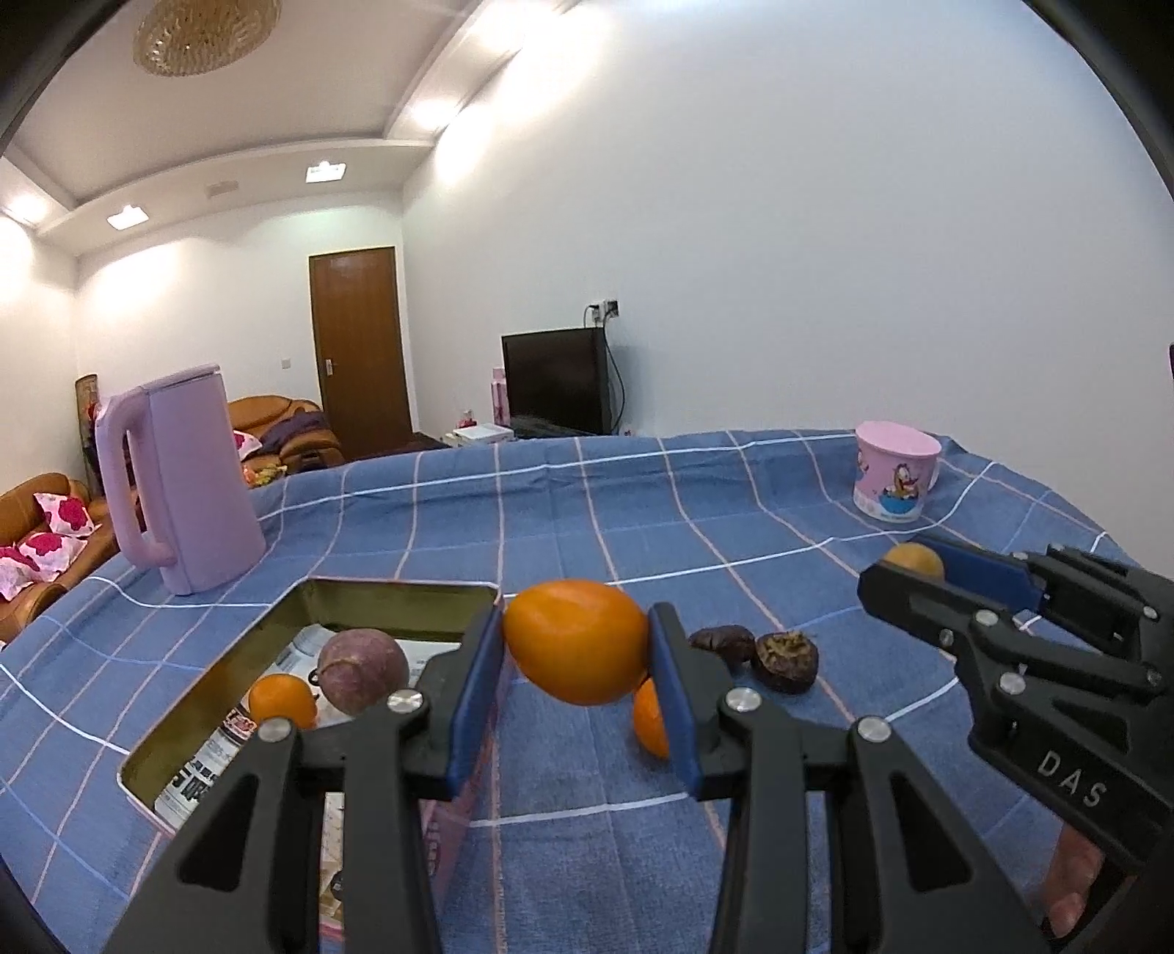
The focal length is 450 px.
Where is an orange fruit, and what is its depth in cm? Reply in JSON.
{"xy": [577, 637], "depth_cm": 10.3}
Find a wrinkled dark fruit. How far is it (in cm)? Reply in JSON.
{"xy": [784, 660], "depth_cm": 20.6}
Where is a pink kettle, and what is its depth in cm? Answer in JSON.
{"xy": [202, 538], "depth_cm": 32.4}
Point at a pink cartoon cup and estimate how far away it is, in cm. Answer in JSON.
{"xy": [899, 459], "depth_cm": 35.3}
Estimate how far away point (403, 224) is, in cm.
357.9
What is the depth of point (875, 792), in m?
0.047
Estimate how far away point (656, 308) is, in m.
1.499
